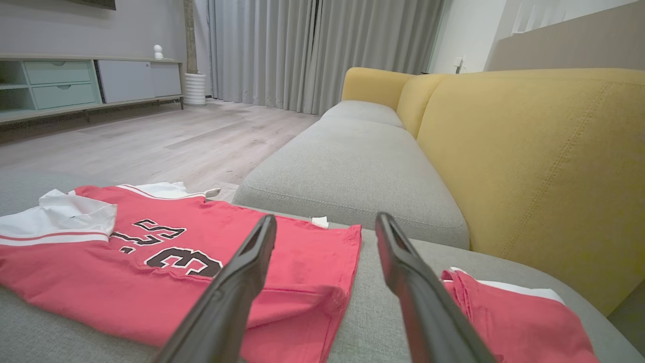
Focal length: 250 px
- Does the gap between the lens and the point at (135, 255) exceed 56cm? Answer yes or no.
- No
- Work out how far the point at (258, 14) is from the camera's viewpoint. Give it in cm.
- ~322.6cm
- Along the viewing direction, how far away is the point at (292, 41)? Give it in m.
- ~3.294m
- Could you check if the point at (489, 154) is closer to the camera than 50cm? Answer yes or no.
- No
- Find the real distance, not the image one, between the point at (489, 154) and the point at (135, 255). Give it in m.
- ~0.707m
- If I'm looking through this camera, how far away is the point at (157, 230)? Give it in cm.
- ~31.2cm
